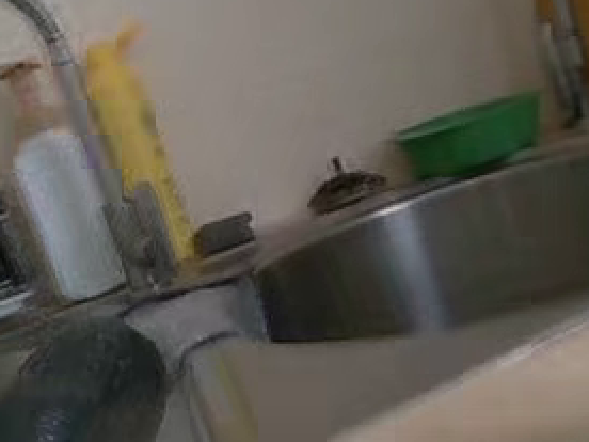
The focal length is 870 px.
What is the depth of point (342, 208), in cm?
75.6
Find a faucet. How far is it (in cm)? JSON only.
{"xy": [562, 45], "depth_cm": 82.8}
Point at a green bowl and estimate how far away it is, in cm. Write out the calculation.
Position in the image: (466, 141)
Endpoints: (408, 161), (539, 117)
Apparent size = √((539 − 408)² + (161 − 117)²) = 138 px
Actual size ≈ 12.2 cm
Depth = focal length × actual size ÷ apparent size = 870 × 12.2 ÷ 138 = 76.9 cm
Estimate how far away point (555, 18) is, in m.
0.832
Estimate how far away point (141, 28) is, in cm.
74.6
